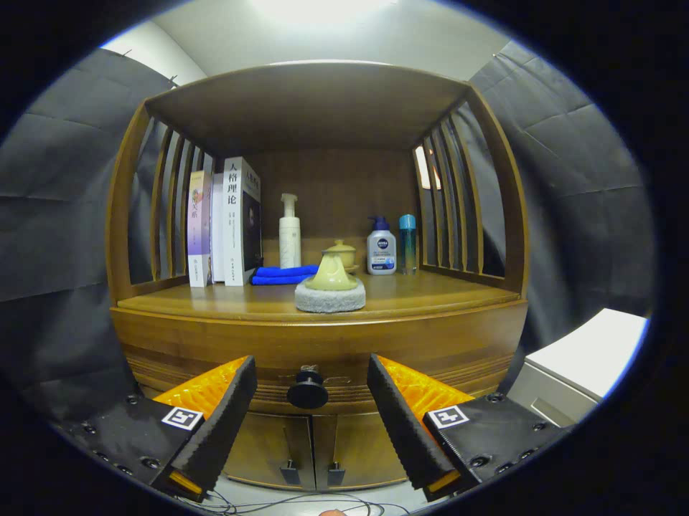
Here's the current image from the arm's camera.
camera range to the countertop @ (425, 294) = 0.292m.
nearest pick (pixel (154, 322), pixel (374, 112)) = Pixel (154, 322).
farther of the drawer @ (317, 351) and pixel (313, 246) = Pixel (313, 246).
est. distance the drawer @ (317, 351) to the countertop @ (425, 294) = 0.163m.
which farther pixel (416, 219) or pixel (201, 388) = Pixel (416, 219).
